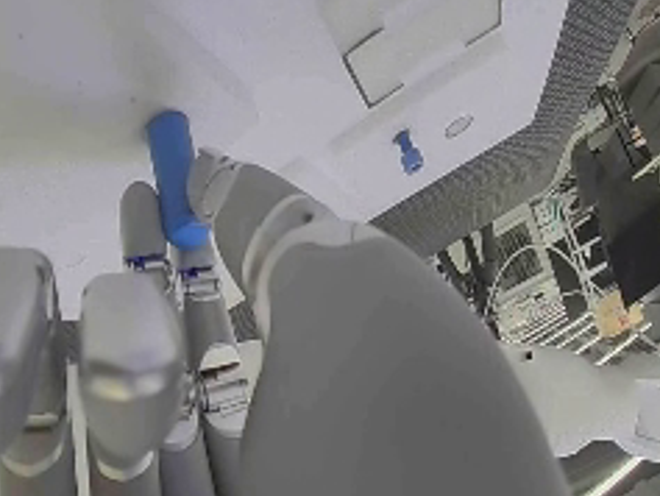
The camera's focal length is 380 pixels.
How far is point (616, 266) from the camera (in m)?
1.790
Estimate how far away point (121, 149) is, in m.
0.143
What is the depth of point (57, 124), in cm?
11.5
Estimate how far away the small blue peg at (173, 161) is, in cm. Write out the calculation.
Real size ≈ 4.6 cm
Opposite edges: (164, 113), (190, 250)
Size in the image = √((190 - 164)² + (250 - 113)²) = 139 px
Depth = focal length · real size / size in the image = 380 · 4.6 / 139 = 12.6 cm
